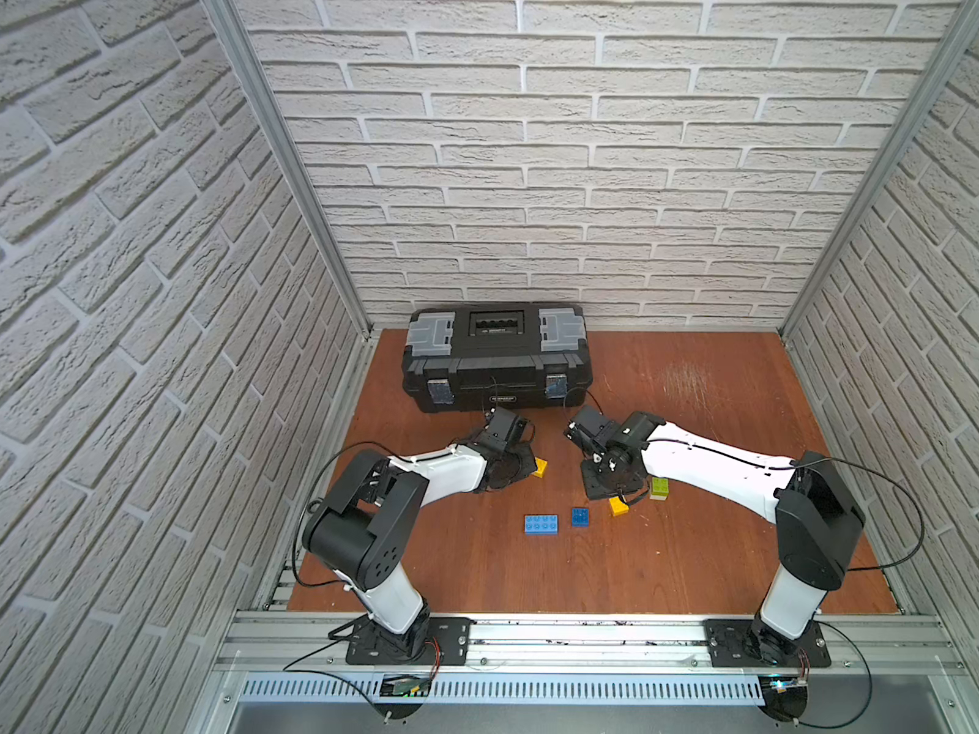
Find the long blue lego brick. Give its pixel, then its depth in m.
(535, 525), 0.872 m
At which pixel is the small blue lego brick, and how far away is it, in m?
(580, 517), 0.877 m
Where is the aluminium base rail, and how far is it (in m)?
(538, 646), 0.772 m
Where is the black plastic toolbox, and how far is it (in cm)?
(456, 357), 92.4 cm
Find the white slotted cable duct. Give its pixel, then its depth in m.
(368, 687), 0.716 m
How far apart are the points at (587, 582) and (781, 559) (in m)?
0.412
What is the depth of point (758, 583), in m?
0.826
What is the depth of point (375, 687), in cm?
71.7
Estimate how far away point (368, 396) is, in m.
1.093
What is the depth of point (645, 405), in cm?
107.6
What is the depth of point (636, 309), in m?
1.227
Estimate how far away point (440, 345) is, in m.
0.952
